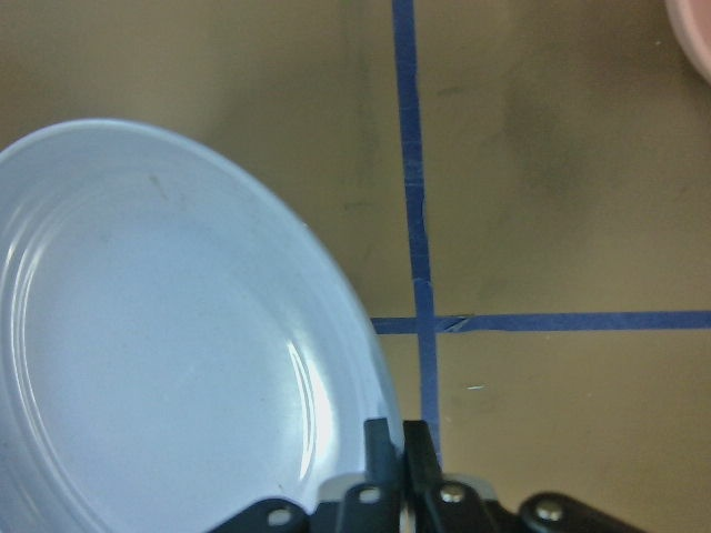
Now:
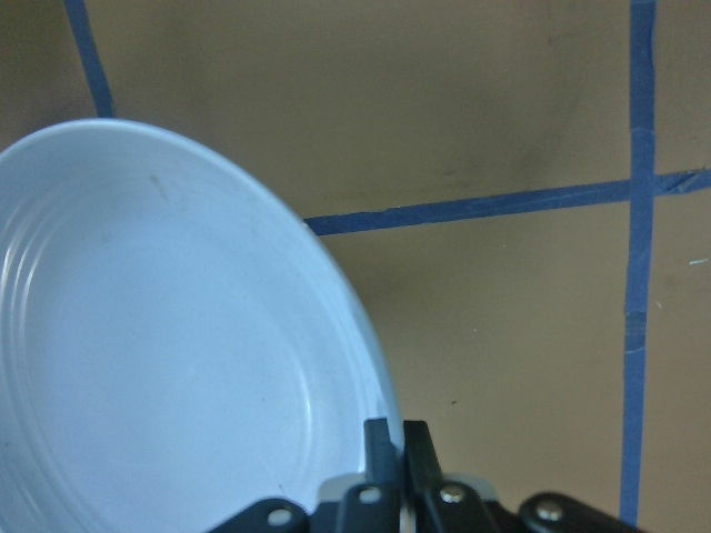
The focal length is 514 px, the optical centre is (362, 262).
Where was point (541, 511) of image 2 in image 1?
on the gripper
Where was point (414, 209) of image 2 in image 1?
hidden
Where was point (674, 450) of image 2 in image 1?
hidden
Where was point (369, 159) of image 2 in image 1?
hidden
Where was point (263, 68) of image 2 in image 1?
hidden
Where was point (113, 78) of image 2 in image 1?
hidden
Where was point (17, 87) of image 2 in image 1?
out of view
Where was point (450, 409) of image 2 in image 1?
hidden
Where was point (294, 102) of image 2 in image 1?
hidden
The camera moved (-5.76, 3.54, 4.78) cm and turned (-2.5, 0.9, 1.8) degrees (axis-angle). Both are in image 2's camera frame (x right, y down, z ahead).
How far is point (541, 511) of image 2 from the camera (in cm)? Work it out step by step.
Match in image 1: it moves with the camera, so can't triangulate
Depth ≈ 10.5 cm
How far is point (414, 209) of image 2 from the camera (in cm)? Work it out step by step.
Match in image 1: hidden, so can't triangulate
Depth ≈ 24.6 cm
